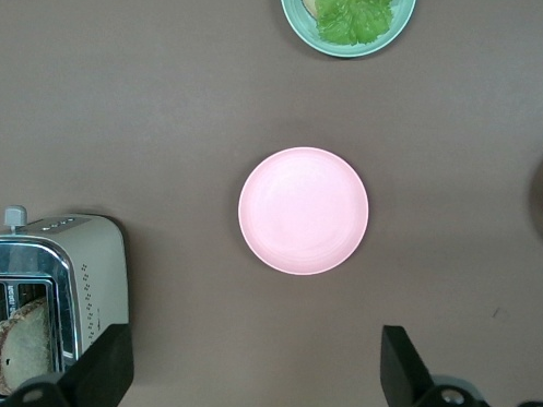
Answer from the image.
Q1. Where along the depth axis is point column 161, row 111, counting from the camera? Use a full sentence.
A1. Point column 161, row 111 lies at roughly 65.9 cm from the camera.

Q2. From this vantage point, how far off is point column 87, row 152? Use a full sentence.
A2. By my estimate, point column 87, row 152 is 67.3 cm from the camera.

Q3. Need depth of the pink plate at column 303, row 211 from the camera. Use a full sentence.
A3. The distance from the camera to the pink plate at column 303, row 211 comes out to 66.9 cm.

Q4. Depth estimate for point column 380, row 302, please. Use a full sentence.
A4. In camera coordinates, point column 380, row 302 has a depth of 68.7 cm.

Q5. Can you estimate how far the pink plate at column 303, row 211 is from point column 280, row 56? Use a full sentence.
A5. Between point column 280, row 56 and the pink plate at column 303, row 211, the distance is 24.1 cm.

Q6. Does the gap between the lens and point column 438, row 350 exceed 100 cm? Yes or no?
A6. No.

